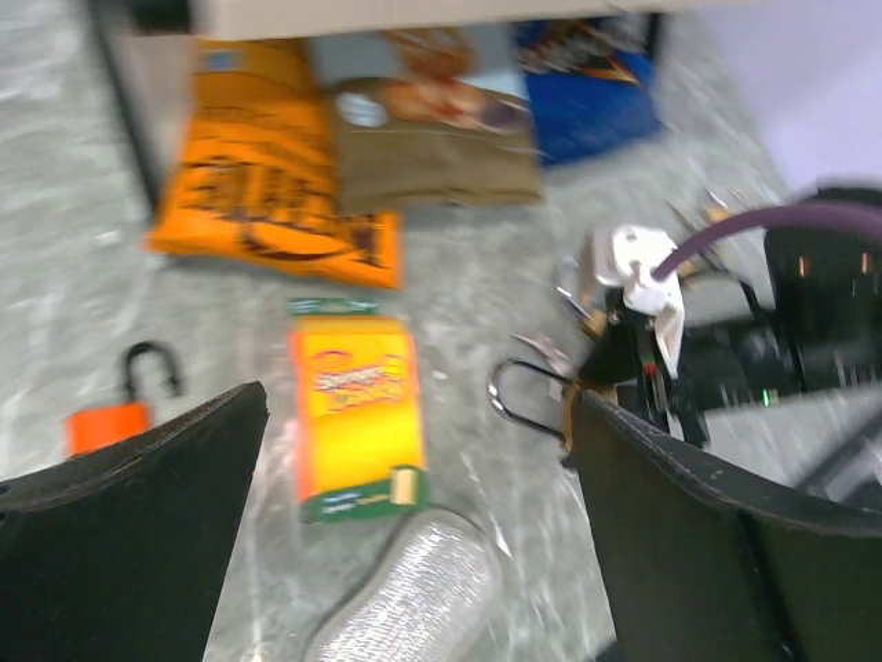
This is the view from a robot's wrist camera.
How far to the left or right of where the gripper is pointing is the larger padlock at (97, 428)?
19.8 cm to the left.
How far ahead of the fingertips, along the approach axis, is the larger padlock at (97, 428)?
7.5 cm.
